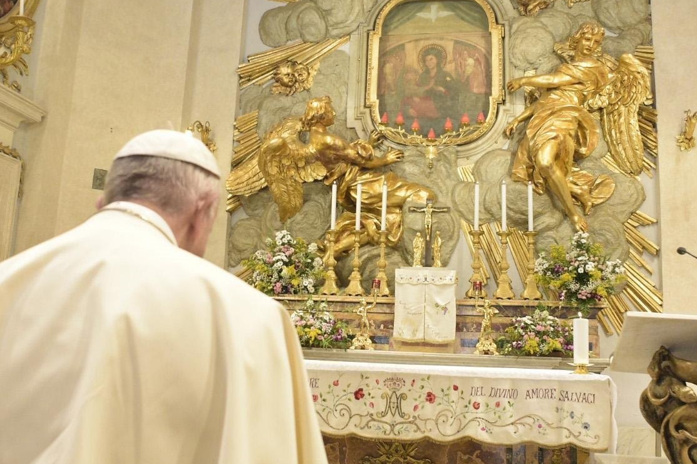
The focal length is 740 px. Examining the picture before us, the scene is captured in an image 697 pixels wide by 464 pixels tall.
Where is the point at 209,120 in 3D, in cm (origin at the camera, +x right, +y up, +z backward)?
(-174, 139, -921)

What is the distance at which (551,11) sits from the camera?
8.95 meters

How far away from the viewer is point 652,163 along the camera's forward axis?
27.1ft

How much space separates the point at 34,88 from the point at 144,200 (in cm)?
734

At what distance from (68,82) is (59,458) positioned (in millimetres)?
7987

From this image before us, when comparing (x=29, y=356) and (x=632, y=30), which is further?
(x=632, y=30)

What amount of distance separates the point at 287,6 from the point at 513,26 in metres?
2.90

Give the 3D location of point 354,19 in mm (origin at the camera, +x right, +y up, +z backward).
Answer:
(75, 2694, -9429)

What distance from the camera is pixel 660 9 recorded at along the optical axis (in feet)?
28.2

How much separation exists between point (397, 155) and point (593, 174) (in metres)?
2.19

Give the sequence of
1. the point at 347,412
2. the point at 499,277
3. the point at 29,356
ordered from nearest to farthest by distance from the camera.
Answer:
1. the point at 29,356
2. the point at 347,412
3. the point at 499,277

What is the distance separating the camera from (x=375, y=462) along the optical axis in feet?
16.0

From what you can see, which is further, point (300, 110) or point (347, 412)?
point (300, 110)

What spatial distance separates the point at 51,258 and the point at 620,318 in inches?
289

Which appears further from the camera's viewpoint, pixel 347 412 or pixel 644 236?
pixel 644 236

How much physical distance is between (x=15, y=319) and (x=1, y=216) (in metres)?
6.76

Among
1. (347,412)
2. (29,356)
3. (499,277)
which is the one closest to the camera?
(29,356)

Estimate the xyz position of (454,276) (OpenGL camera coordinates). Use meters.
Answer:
(1.03, -0.43, -7.27)

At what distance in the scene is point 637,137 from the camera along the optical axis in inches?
327

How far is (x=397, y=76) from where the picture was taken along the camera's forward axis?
9.10 metres

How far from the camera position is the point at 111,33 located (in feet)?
29.4

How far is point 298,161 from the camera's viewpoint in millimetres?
8638

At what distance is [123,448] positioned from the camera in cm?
134
